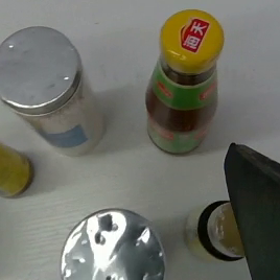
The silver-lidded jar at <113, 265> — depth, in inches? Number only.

8.7

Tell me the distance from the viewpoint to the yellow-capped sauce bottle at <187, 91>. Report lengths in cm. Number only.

24.0

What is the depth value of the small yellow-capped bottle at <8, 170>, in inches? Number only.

12.7

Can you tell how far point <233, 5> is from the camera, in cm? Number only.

41.8

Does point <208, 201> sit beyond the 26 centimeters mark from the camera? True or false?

true

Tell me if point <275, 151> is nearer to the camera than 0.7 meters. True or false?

true

